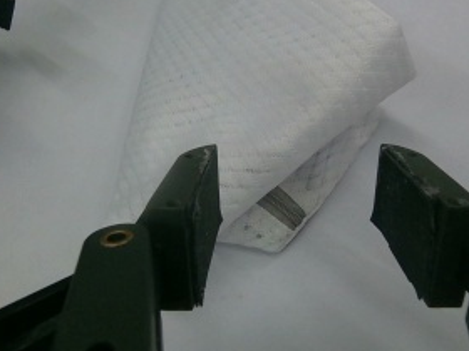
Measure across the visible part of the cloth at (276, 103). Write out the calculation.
Actual span ≈ 12.9 cm
Endpoints: (143, 74), (377, 125)
Span in pixels = √((377 − 143)² + (125 − 74)²) = 239 px
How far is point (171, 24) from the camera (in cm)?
21.1
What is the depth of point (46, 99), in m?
0.249
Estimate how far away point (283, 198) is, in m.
0.163
